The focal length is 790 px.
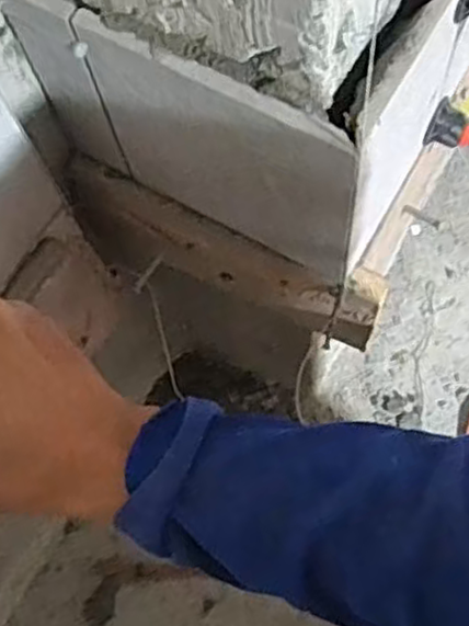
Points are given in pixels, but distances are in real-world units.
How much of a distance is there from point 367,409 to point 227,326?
0.17m

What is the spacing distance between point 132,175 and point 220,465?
0.820 feet

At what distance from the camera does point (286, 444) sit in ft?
1.00

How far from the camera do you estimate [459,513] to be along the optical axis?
0.28 meters

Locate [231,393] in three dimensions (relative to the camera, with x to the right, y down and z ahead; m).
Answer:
(-0.002, 0.086, 0.845)

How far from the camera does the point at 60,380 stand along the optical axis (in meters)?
0.31

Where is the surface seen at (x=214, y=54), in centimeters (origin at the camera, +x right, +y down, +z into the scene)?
(-0.9, -11.5, 35.2)

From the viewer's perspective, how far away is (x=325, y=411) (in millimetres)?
834

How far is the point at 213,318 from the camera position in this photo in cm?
84.6

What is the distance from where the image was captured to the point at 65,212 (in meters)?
0.51

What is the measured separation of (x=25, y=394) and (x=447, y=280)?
648mm

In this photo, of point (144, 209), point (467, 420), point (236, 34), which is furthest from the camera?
point (467, 420)

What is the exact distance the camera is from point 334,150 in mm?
340

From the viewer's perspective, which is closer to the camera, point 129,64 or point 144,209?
point 129,64

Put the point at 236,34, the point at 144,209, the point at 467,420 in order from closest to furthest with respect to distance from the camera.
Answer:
the point at 236,34, the point at 144,209, the point at 467,420

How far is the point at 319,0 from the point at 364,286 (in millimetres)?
210

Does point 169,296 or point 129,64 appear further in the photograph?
point 169,296

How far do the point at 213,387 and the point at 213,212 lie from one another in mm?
391

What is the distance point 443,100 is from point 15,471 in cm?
33.1

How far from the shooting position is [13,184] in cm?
44.9

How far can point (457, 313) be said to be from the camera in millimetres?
850

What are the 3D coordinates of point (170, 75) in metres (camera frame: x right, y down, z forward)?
(-0.029, -0.108, 0.359)
